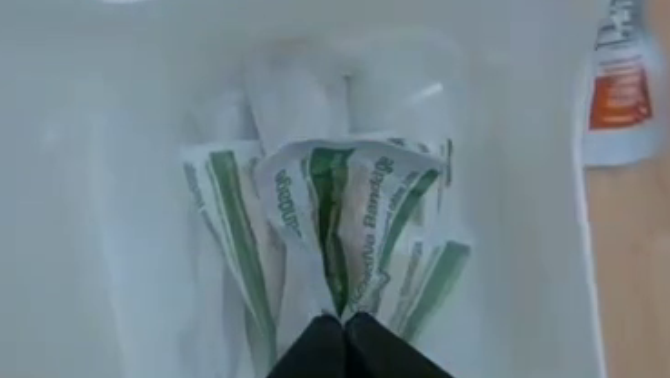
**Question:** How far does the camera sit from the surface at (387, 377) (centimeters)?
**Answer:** Roughly 7.7cm.

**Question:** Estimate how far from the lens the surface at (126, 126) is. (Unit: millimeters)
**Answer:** I'd estimate 182mm.

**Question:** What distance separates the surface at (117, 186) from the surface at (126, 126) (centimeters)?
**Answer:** Roughly 1.9cm in a straight line.

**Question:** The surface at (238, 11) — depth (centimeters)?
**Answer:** Roughly 16.3cm.

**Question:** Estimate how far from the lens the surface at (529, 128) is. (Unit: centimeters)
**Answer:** About 16.2cm from the camera.

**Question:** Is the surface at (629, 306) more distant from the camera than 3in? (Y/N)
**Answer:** Y

